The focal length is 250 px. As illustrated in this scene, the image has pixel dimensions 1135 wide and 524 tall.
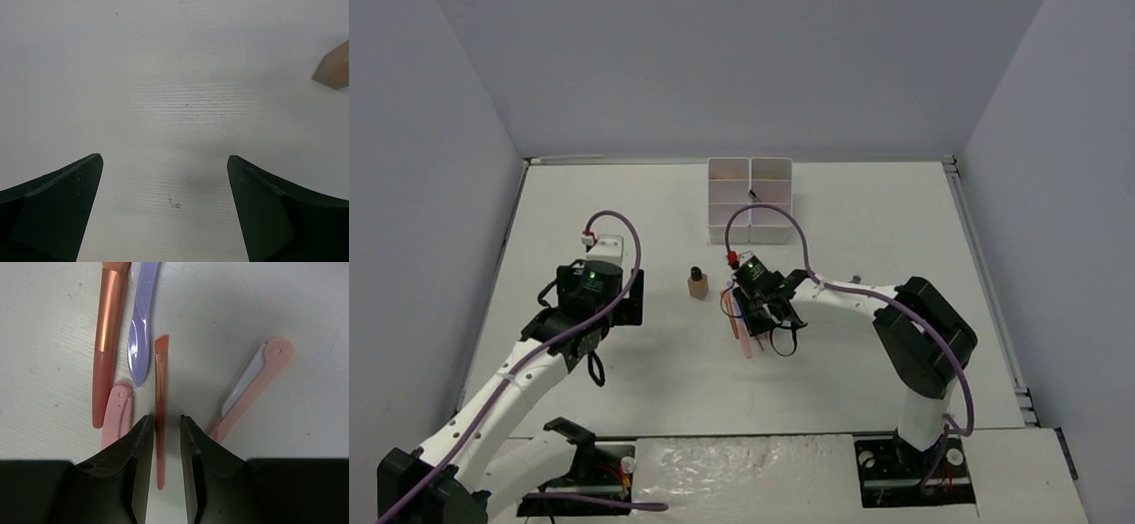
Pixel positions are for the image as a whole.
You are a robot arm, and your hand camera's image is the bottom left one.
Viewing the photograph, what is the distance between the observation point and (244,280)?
0.118 metres

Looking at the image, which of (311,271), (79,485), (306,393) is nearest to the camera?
(79,485)

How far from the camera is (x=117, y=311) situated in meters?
0.122

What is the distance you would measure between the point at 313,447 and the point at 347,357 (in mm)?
57

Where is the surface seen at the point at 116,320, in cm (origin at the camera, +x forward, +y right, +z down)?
(12.4, -3.0, -3.7)

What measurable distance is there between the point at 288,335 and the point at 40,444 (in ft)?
0.550

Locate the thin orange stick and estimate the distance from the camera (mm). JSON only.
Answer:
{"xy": [161, 381], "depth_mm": 140}

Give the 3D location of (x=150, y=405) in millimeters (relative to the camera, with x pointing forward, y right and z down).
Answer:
(148, -14, 7)

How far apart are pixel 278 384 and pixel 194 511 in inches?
3.28

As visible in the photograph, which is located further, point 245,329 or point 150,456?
point 150,456

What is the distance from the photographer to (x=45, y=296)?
12.6 centimetres

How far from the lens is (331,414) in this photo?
0.144 metres

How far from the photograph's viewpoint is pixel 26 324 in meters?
0.132

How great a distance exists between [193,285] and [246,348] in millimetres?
42

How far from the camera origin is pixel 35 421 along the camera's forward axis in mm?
158

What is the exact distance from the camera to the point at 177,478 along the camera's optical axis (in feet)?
0.556

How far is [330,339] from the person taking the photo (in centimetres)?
12.7

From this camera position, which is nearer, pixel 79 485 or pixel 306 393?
pixel 79 485
